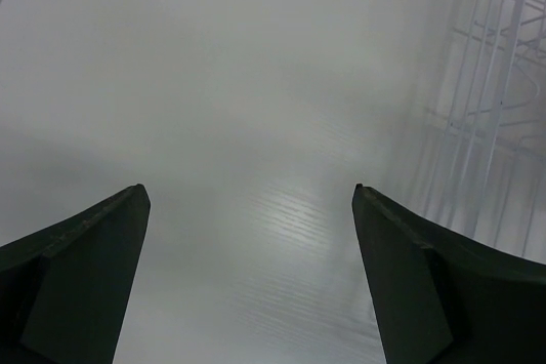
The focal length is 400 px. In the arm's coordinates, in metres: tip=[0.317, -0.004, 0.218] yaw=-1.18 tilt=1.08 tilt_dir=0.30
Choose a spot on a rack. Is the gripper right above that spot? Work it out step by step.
Rack: pixel (509, 105)
Spot straight below the gripper: (217, 214)
Error right in the picture ~ 0.299 m
Error up in the picture ~ 0.109 m
Picture right, in the arm's axes = (cos(yaw), sin(yaw)) = (cos(-1.18), sin(-1.18)) = (0.381, -0.925)
Picture up, in the arm's axes = (-sin(yaw), cos(yaw)) = (0.925, 0.381)
Move = error right * picture right + error up * picture up = 0.299 * (0.381, -0.925) + 0.109 * (0.925, 0.381) = (0.215, -0.235) m
Goal = tip + move = (0.317, -0.004) + (0.215, -0.235) = (0.532, -0.239) m
Distance to move = sqrt(0.215**2 + (-0.235)**2) = 0.319 m
Lined up (within 0.02 m)? 0.319 >= 0.02, so no
